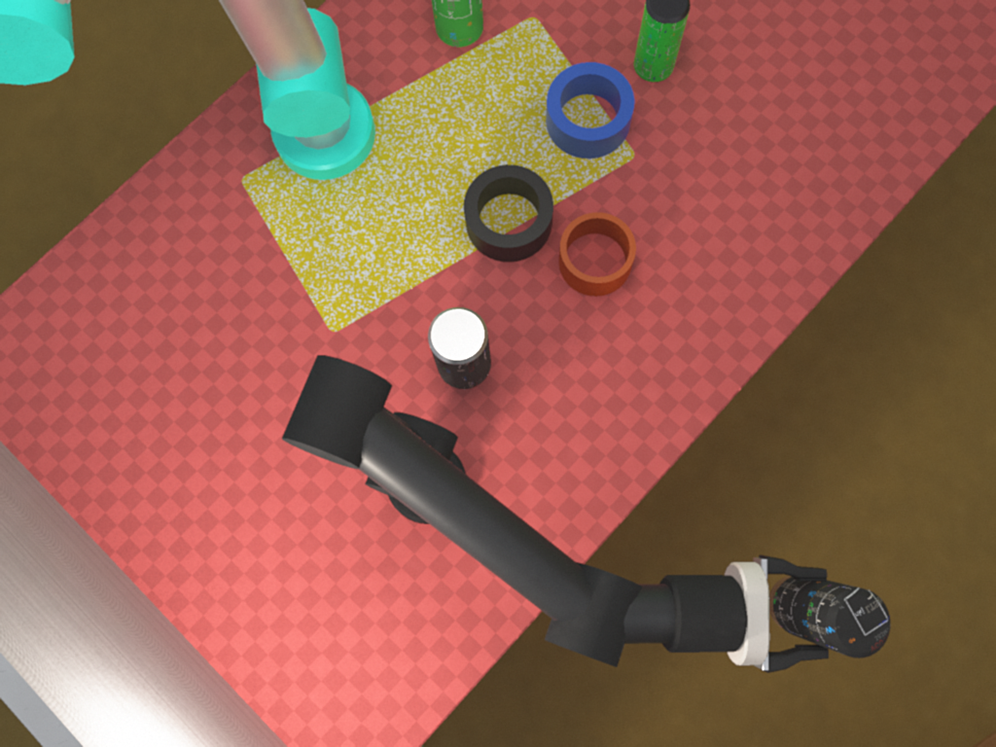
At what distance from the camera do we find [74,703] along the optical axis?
716mm

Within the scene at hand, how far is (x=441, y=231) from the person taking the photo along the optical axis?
47.20 inches

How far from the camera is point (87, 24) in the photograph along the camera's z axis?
206.5 cm

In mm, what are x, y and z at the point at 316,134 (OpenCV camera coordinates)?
(-216, -285, 1129)

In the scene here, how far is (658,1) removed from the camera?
1.12m

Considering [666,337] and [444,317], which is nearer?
[444,317]

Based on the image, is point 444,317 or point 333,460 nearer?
point 333,460

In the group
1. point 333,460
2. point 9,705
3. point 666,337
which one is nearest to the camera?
point 9,705

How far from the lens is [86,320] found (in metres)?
1.18

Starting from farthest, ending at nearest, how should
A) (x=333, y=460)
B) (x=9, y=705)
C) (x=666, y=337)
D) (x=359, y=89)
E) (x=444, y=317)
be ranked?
(x=359, y=89) > (x=666, y=337) > (x=444, y=317) > (x=333, y=460) > (x=9, y=705)

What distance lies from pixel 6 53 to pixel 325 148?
1.437 ft

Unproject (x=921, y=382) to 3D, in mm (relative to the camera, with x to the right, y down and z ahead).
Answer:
(813, 18, 1816)

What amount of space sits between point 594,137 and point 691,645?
0.62 meters

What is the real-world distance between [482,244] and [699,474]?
81.9 centimetres

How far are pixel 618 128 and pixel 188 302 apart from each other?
22.78 inches

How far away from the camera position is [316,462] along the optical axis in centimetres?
112.8

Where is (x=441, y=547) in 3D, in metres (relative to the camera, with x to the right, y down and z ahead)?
(-0.066, 0.202, 1.099)

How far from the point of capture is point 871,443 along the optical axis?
1789 mm

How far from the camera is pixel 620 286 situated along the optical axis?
1.17 metres

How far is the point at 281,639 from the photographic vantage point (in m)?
1.08

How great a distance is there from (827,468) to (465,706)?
2.624 ft

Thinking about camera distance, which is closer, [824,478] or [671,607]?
[671,607]

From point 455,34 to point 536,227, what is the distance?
0.30 m
